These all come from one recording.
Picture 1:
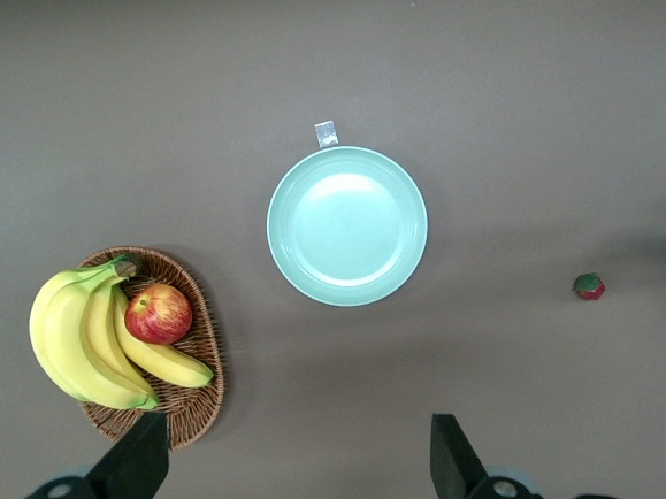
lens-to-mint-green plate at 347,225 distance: 22 inches
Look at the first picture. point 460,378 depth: 23 inches
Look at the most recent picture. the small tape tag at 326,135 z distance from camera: 22 inches
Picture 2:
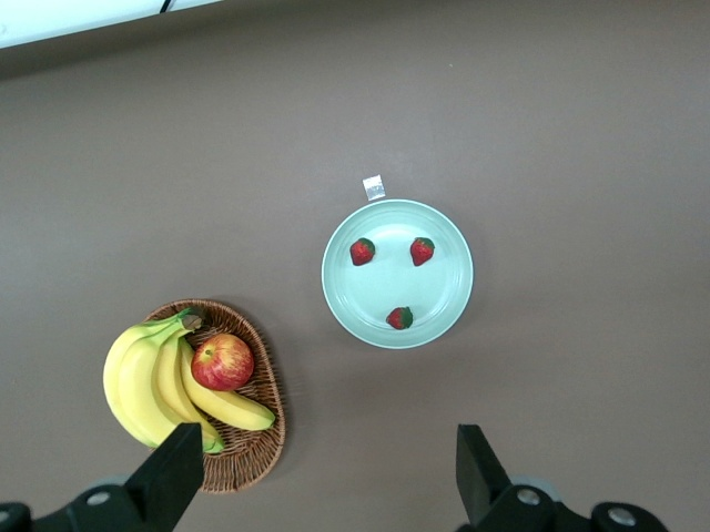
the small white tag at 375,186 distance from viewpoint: 23 inches
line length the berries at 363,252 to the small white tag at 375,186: 4 inches
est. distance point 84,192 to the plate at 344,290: 16 inches
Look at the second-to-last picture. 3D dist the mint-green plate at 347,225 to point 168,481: 17 inches
